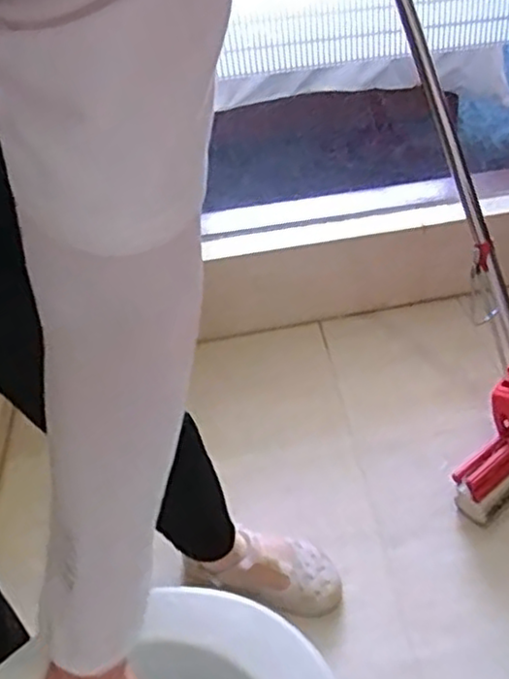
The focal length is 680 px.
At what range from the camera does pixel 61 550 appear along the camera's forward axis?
389mm

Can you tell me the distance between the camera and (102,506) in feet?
1.222

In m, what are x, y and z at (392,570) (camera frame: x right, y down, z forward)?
(0.199, 0.321, 0.994)

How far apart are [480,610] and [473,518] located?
0.129 metres

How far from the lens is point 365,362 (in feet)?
4.283

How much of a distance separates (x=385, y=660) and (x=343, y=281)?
2.339ft

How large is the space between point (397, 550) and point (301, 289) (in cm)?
58.0

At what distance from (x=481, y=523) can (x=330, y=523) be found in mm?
225

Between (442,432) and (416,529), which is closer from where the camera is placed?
(416,529)

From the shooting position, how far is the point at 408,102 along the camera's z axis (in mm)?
1247

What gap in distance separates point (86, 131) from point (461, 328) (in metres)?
1.183

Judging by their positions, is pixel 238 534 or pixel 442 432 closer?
pixel 238 534

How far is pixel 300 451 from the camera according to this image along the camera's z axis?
1.180 meters

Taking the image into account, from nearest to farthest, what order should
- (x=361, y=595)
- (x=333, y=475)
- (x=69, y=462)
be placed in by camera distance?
(x=69, y=462) < (x=361, y=595) < (x=333, y=475)

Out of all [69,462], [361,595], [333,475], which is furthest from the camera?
[333,475]

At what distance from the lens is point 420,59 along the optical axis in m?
0.876

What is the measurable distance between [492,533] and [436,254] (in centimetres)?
55.4

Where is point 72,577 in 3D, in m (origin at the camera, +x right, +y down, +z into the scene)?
(-0.092, 0.122, 0.387)

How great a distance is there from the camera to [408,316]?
138.4 cm

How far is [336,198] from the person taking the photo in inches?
54.85

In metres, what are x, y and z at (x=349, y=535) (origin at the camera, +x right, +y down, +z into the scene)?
(0.146, 0.285, 1.041)

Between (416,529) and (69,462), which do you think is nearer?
(69,462)

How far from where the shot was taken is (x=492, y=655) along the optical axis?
2.994ft
